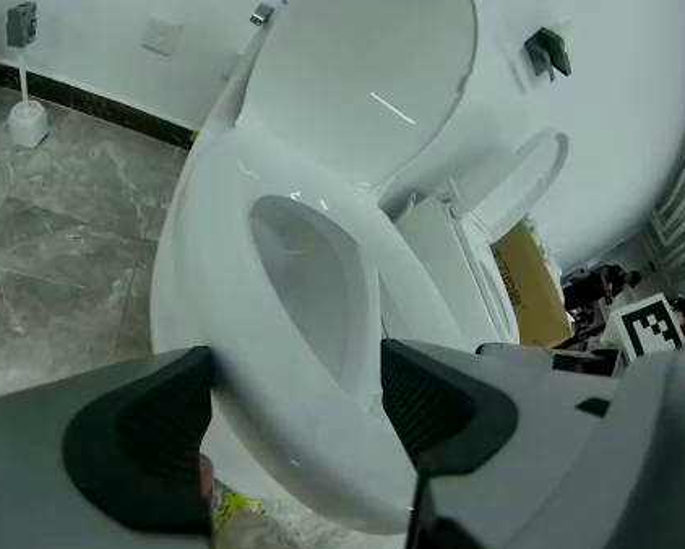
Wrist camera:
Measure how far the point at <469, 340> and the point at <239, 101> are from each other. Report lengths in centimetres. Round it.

89 centimetres

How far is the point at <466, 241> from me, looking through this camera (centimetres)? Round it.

84 centimetres

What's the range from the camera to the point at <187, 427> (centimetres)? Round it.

7 centimetres

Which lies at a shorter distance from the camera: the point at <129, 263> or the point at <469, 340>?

the point at <129, 263>

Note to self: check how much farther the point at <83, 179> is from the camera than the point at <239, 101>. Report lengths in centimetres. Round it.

10 centimetres

